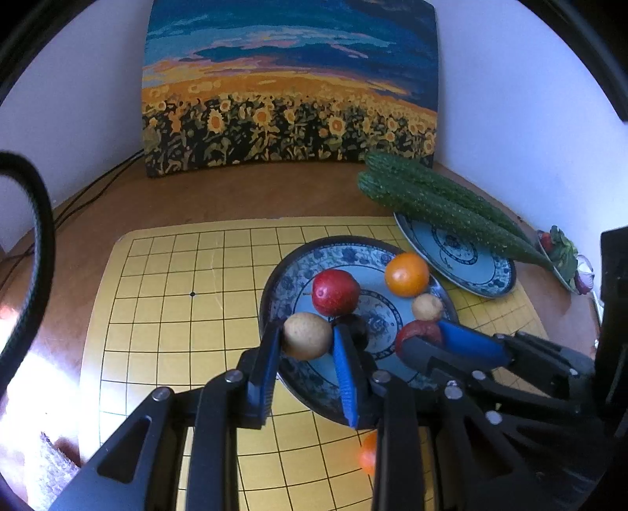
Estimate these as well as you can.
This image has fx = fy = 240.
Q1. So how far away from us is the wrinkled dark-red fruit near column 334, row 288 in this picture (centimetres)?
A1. Roughly 14.5 centimetres from the viewpoint.

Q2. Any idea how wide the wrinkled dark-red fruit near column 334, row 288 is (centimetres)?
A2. I'd say 3.0 centimetres.

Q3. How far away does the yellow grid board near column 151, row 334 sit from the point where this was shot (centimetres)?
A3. Approximately 13.9 centimetres.

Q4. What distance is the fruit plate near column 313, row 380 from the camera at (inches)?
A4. I'd say 5.1 inches.

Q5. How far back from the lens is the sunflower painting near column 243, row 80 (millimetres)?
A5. I'd say 241 millimetres.

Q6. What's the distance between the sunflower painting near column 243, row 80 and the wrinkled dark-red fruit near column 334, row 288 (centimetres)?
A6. 29.5 centimetres or so.

